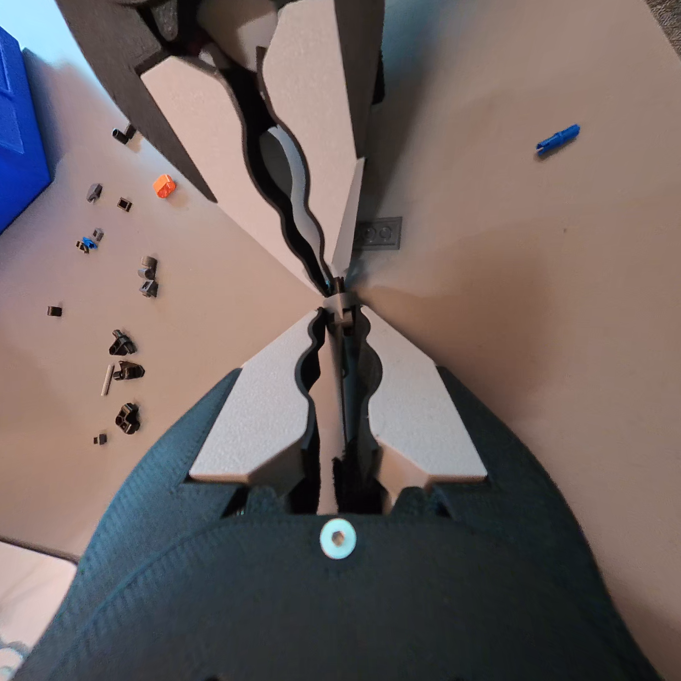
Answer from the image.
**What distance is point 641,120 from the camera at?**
Roughly 11.7 centimeters from the viewpoint.

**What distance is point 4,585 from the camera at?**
Roughly 23.8 centimeters from the viewpoint.

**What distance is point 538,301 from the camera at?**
Roughly 12.6 centimeters from the viewpoint.

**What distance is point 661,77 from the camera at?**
Roughly 11.6 centimeters from the viewpoint.

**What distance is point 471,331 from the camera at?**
Roughly 13.4 centimeters from the viewpoint.

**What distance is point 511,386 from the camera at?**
Roughly 12.7 centimeters from the viewpoint.

